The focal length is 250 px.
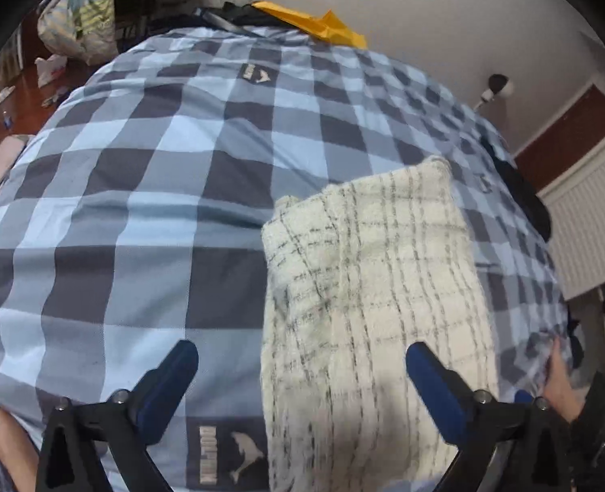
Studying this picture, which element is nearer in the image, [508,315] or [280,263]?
[280,263]

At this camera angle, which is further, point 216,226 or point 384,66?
point 384,66

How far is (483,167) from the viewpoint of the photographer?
58.6 cm

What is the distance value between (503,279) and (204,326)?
0.505 meters

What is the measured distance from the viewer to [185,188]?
0.240m

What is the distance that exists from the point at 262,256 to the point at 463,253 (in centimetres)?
21.7

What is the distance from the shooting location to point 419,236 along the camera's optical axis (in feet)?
0.764

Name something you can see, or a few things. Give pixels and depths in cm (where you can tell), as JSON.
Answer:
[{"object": "yellow sheet", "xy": [323, 24]}, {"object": "blue checked bed cover", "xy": [137, 182], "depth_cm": 22.5}]

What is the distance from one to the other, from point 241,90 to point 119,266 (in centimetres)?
33.8

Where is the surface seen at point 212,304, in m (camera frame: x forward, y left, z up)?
(0.199, 0.077, -0.049)

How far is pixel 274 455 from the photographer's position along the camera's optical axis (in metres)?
0.144

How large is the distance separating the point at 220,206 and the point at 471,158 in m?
0.691

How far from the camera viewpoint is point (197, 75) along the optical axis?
34.0cm

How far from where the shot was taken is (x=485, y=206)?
46.9 cm

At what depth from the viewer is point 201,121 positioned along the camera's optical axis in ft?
0.962

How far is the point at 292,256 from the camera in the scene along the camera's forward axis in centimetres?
20.2

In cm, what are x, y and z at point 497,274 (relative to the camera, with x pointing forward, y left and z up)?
(36.2, -37.0, -4.5)

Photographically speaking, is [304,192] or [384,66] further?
[384,66]
